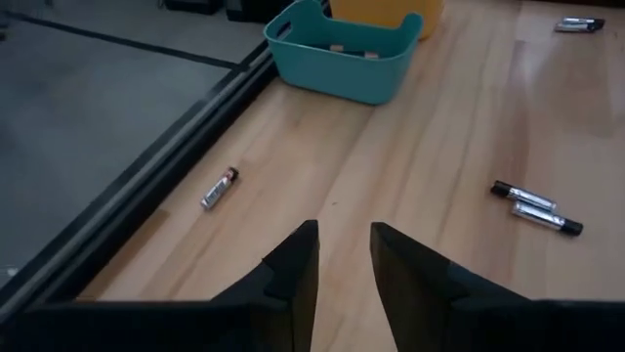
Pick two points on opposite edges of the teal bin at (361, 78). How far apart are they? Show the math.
Physical span ~ 14.3 cm
Edge pixels: (268, 42), (411, 61)
Span in the image = sqrt((411 - 268)**2 + (61 - 42)**2) = 144 px
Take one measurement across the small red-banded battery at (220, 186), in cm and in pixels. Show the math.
Physical span ~ 4.2 cm
Edge pixels: (203, 206), (235, 169)
Span in the image = sqrt((235 - 203)**2 + (206 - 169)**2) = 49 px
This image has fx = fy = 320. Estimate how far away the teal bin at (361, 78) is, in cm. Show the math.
Depth = focal length * physical span / span in the image = 320 * 14.3 / 144 = 31.8 cm
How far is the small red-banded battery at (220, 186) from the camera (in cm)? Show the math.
Depth = focal length * physical span / span in the image = 320 * 4.2 / 49 = 27.4 cm
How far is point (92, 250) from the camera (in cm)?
23.0
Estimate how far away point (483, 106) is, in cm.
31.9
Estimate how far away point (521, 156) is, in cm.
27.4
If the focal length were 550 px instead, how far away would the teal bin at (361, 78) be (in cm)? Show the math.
Depth = focal length * physical span / span in the image = 550 * 14.3 / 144 = 54.6 cm
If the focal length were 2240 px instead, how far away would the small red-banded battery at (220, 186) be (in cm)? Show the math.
Depth = focal length * physical span / span in the image = 2240 * 4.2 / 49 = 192.0 cm
